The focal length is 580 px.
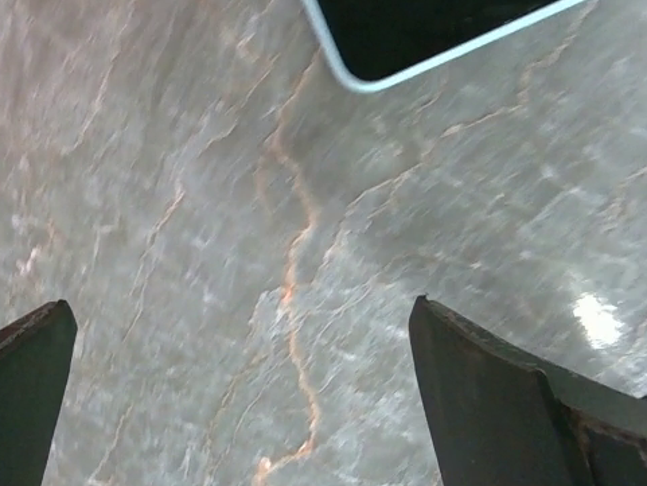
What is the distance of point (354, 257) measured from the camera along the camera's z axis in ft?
0.813

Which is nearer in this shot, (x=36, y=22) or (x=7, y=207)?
(x=36, y=22)

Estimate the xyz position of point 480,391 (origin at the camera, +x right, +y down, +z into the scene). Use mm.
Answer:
(28, 26, 108)

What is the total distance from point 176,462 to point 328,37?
0.233m

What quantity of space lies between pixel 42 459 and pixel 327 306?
0.153m

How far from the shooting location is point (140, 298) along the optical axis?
28.2cm

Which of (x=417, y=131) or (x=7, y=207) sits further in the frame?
(x=7, y=207)

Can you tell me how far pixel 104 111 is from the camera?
255 mm

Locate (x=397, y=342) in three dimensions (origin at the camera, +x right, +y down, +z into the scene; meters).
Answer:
(0.031, 0.043, 0.255)

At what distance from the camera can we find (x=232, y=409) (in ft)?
0.948

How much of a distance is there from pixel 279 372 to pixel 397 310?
0.066 m

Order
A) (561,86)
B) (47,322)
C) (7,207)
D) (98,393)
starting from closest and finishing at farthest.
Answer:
(47,322) < (561,86) < (7,207) < (98,393)

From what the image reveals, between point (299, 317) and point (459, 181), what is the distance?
91 millimetres

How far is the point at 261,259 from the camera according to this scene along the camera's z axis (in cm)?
25.9

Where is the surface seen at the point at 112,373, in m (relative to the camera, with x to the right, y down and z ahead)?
(-0.114, 0.071, 0.302)

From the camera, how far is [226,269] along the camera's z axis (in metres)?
0.265

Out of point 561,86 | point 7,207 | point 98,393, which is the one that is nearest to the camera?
point 561,86

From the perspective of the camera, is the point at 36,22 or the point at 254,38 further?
the point at 36,22

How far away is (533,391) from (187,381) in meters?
0.228

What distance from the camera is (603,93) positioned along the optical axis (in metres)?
0.207

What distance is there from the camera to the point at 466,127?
22.1cm

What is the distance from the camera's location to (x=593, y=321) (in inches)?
9.17

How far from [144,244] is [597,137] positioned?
0.193 metres
